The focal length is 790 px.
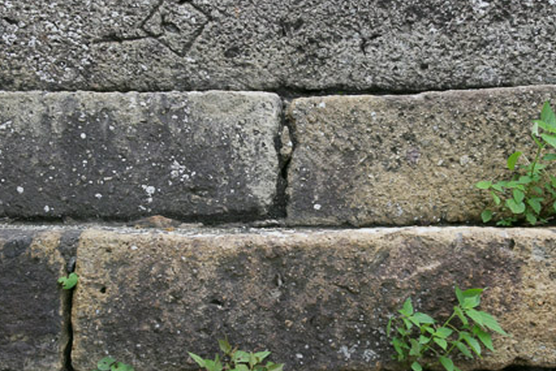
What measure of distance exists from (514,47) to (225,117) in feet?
2.79

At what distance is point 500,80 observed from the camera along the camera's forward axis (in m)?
2.23

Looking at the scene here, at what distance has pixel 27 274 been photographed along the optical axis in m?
1.84

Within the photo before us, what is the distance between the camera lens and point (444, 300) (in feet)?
5.92

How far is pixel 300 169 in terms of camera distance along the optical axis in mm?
2087

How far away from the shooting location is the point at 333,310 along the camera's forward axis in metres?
1.80

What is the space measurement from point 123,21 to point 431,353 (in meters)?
1.27

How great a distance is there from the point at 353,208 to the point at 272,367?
51 centimetres

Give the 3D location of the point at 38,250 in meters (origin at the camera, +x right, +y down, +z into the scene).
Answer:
(-0.56, 0.15, 1.85)

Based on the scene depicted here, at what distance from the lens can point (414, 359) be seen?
1.77 meters

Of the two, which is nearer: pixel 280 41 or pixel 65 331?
pixel 65 331

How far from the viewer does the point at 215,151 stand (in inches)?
81.6

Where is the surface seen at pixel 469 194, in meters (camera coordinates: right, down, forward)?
(0.49, 0.02, 2.03)

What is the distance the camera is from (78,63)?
227cm

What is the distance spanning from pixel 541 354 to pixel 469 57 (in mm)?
872

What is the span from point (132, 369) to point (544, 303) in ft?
3.15

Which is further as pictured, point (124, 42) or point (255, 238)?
point (124, 42)

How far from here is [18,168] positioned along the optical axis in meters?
2.05

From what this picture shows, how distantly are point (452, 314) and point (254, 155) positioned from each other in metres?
0.66

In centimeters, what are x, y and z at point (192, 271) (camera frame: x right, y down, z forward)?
(-20, 20, 181)

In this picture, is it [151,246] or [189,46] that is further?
[189,46]
